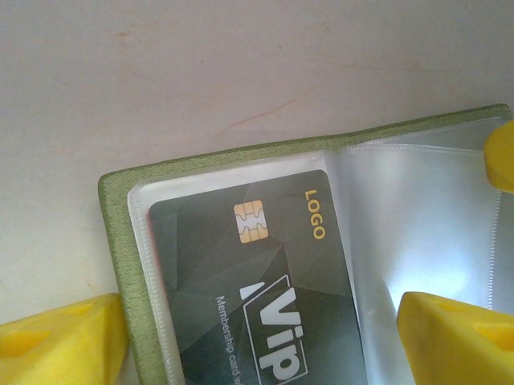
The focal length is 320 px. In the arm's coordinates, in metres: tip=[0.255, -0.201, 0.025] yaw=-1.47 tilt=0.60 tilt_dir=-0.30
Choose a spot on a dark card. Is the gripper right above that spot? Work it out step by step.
Dark card: at (257, 265)
Where the gripper would land: (262, 309)
Offset right in the picture: about -0.004 m
Offset up in the picture: about 0.014 m
Picture right, in the arm's axes = (cos(yaw), sin(yaw)) = (cos(-1.47), sin(-1.47)) = (0.101, -0.995)
Picture up, in the arm's axes = (-sin(yaw), cos(yaw)) = (0.995, 0.101)
Move = offset right * picture right + offset up * picture up = -0.004 * (0.101, -0.995) + 0.014 * (0.995, 0.101) = (0.014, 0.005) m
New position = tip + move = (0.255, -0.201) + (0.014, 0.005) = (0.269, -0.196) m
Distance to move = sqrt(0.014^2 + 0.005^2) = 0.015 m
Lined up (within 0.02 m)? 0.015 < 0.02, so yes
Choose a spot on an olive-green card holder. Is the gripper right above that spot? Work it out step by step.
Olive-green card holder: at (121, 241)
Where the gripper would land: (262, 309)
Offset right in the picture: about -0.039 m
Offset up in the picture: about 0.022 m
Picture right, in the arm's axes = (cos(yaw), sin(yaw)) = (cos(-1.47), sin(-1.47)) = (0.101, -0.995)
Picture up, in the arm's axes = (-sin(yaw), cos(yaw)) = (0.995, 0.101)
Move = offset right * picture right + offset up * picture up = -0.039 * (0.101, -0.995) + 0.022 * (0.995, 0.101) = (0.018, 0.041) m
New position = tip + move = (0.255, -0.201) + (0.018, 0.041) = (0.273, -0.160) m
Distance to move = sqrt(0.018^2 + 0.041^2) = 0.045 m
Lined up (within 0.02 m)? 0.045 >= 0.02, so no
